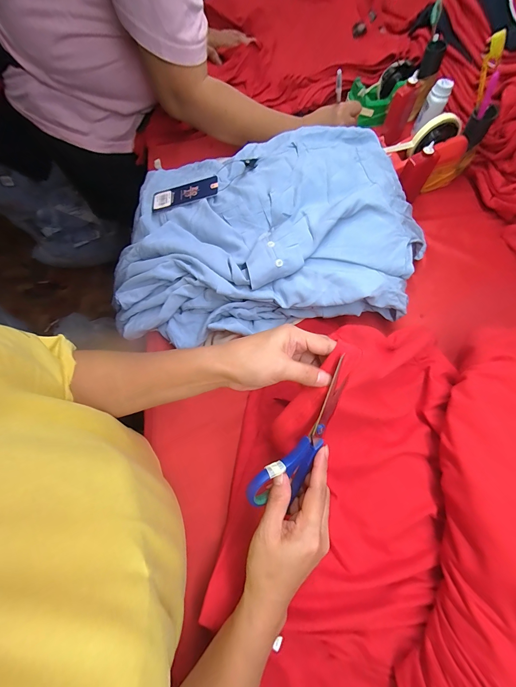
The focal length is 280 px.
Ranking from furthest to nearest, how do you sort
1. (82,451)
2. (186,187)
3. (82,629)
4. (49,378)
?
(186,187) > (49,378) > (82,451) > (82,629)

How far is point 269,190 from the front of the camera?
43.5 centimetres

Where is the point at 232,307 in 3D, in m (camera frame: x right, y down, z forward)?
(-0.037, -0.052, 0.405)

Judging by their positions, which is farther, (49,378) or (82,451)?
(49,378)

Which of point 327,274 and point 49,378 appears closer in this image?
point 49,378

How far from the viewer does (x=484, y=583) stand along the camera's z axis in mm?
268

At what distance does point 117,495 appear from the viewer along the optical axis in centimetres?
23.0

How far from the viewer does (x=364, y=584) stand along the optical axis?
322 millimetres

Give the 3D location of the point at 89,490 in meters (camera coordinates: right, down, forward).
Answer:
(-0.126, 0.110, 0.210)

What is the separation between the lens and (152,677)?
0.195 metres

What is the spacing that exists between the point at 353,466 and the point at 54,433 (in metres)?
0.329

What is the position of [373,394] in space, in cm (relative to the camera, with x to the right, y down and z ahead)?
(14.9, 6.6, 36.2)

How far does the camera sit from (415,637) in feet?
1.002

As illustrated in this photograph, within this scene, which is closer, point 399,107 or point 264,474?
point 264,474

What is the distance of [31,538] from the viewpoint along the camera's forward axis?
16.7 centimetres

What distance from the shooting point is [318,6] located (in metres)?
0.764

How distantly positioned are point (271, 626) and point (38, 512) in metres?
0.220

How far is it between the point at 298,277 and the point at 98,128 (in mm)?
592

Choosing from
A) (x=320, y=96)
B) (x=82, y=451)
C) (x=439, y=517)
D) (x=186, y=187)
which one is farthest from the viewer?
(x=320, y=96)

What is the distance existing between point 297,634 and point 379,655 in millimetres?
93

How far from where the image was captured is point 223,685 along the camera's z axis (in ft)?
0.773

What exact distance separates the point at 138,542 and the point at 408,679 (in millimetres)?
316

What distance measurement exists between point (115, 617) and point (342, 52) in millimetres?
1246
